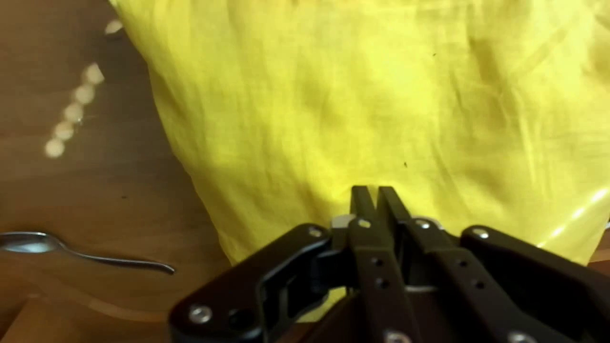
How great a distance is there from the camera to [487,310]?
0.254 feet

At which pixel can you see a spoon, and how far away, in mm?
(31, 241), 443 mm

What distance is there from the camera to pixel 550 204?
28.3cm

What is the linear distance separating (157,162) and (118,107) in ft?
0.236

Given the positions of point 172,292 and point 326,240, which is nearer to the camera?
point 326,240

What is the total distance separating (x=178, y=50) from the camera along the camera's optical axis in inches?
8.52

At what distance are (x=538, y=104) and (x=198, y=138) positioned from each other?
0.256m

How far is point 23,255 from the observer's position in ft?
1.524

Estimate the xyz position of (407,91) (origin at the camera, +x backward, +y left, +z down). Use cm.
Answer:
(-27.2, -7.8, -6.4)

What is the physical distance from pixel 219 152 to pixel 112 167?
0.705ft

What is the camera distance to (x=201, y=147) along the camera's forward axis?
10.01 inches

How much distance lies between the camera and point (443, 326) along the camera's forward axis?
84 mm

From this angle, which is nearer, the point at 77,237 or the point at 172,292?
the point at 77,237

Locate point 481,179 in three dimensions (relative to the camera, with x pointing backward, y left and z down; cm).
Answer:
(-28.4, -14.1, 0.6)

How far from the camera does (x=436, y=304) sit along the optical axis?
91mm

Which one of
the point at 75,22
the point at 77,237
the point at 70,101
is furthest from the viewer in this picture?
the point at 77,237

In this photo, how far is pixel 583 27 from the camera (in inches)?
10.80
